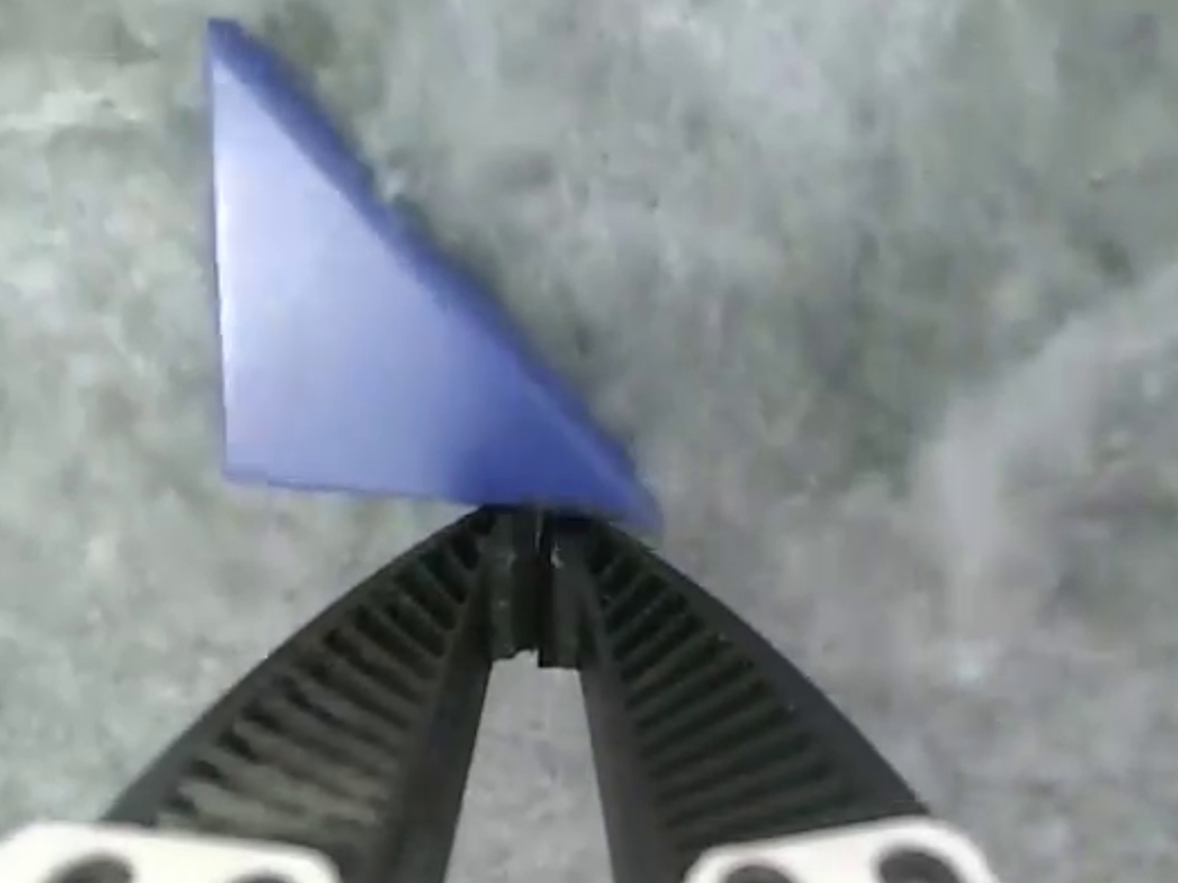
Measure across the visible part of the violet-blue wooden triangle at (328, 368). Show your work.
Physical size ≈ 3.6 cm
Endpoints: (225, 463), (451, 258)
Size in the image = √((451 - 225)² + (463 - 258)²) = 305 px
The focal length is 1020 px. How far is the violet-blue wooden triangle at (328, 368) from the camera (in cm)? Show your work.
Distance = focal length × physical size / size in the image = 1020 × 3.6 / 305 = 12.0 cm
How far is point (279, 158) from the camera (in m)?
0.107
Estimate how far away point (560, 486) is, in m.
0.121
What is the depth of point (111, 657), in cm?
13.4
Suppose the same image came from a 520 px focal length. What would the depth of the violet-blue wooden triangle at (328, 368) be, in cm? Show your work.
Distance = focal length × physical size / size in the image = 520 × 3.6 / 305 = 6.1 cm
